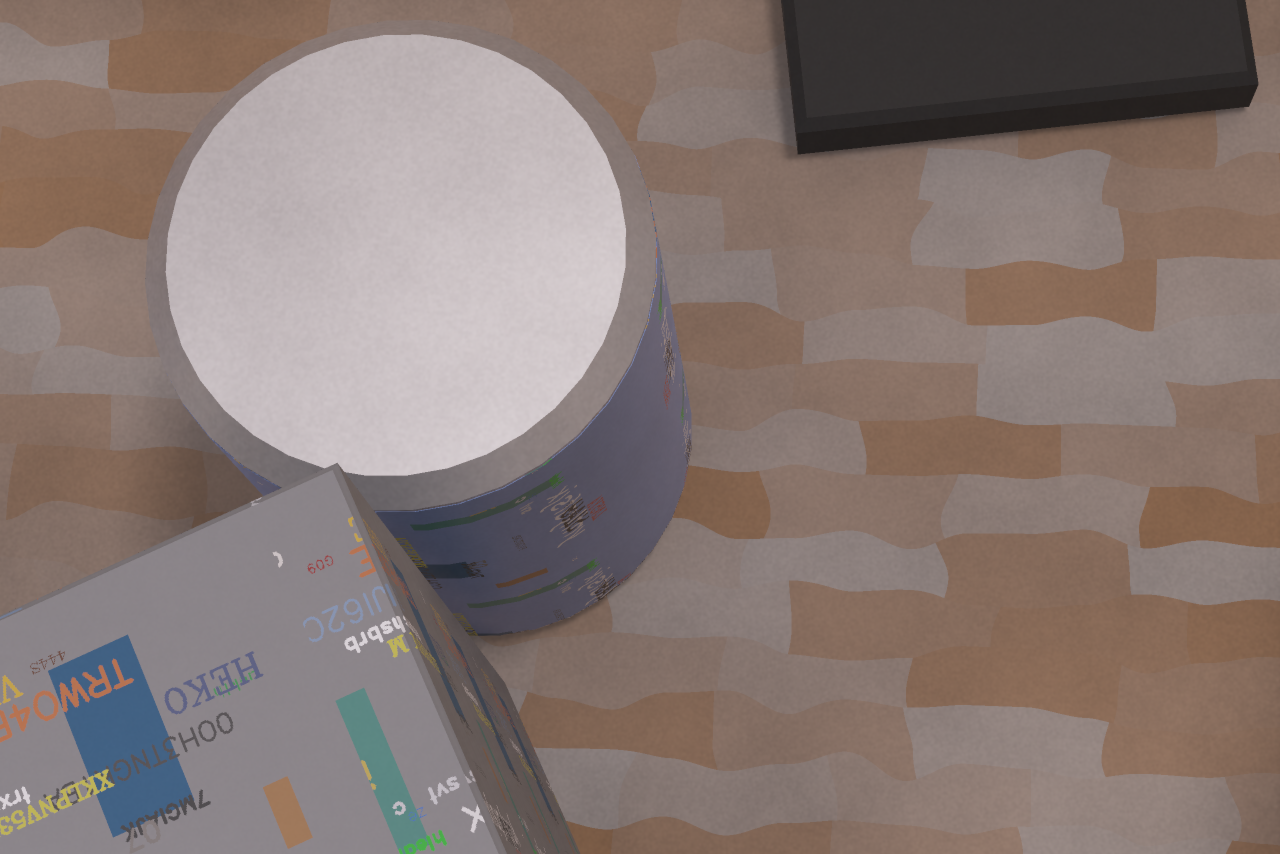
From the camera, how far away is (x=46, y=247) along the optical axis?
0.494m

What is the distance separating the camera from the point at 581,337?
367mm

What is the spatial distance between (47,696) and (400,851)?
0.045m

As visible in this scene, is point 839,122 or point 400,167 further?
point 839,122

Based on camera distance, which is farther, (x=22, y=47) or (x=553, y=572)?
(x=22, y=47)

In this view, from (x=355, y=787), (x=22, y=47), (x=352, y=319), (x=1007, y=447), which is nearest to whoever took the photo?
(x=355, y=787)

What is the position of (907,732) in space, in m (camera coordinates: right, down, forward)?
(0.047, 0.054, 0.460)

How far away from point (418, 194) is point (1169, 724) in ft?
0.564

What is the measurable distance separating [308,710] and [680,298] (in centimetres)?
19.8

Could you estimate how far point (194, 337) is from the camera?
0.371m

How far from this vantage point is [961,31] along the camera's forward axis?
1.562 feet

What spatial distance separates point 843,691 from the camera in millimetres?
463

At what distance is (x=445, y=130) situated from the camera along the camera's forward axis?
37.6cm

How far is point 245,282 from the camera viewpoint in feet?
1.222

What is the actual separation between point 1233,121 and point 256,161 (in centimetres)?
19.7

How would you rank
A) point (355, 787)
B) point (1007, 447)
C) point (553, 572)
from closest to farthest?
1. point (355, 787)
2. point (553, 572)
3. point (1007, 447)

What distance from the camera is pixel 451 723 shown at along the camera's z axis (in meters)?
0.299

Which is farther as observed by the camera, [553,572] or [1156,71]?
[1156,71]

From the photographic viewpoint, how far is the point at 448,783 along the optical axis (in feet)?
0.969

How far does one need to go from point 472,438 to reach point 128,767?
84 millimetres

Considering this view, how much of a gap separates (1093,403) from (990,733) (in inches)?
2.47

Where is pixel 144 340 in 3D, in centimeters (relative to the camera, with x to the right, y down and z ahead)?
(-9.2, -1.6, 48.8)

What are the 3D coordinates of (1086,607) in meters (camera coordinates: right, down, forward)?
(0.079, 0.032, 0.463)
